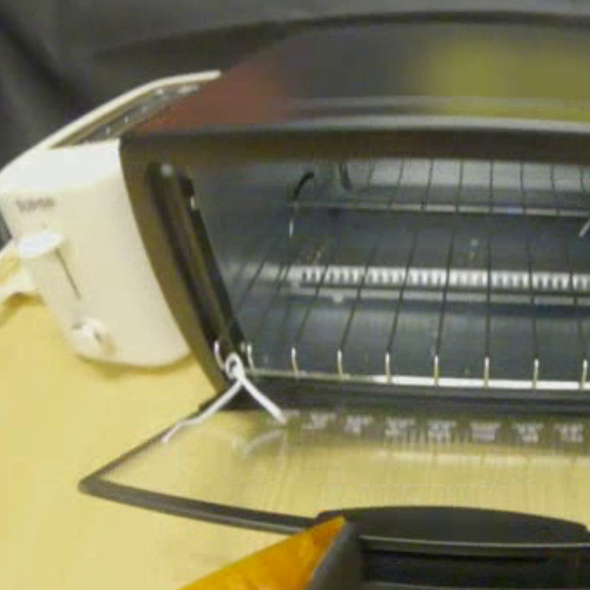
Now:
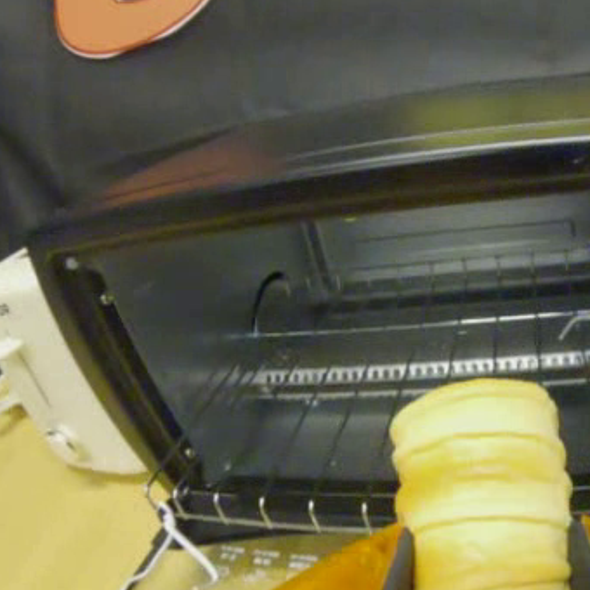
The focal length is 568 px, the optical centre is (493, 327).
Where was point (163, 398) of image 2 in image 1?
[225, 287]
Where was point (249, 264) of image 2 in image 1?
[292, 168]
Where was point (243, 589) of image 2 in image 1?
[286, 476]
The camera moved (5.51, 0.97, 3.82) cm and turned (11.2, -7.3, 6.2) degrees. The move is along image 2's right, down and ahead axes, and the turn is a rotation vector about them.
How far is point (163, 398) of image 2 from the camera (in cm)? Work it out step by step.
In image 1: (225, 287)
Lens distortion: too large to triangulate
Depth ≈ 22.2 cm
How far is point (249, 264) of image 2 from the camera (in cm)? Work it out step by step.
In image 1: (292, 168)
Lens distortion: too large to triangulate
Depth ≈ 30.7 cm
